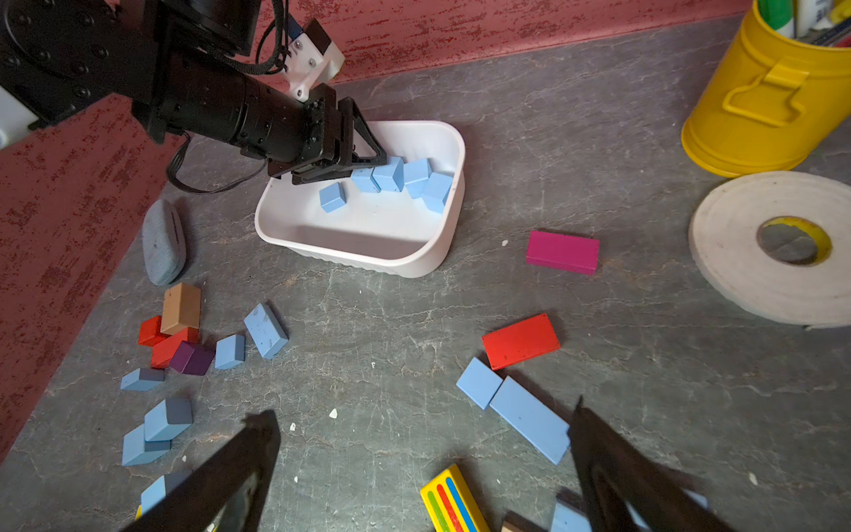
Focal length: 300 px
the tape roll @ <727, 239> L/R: right
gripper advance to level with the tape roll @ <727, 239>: 17 cm
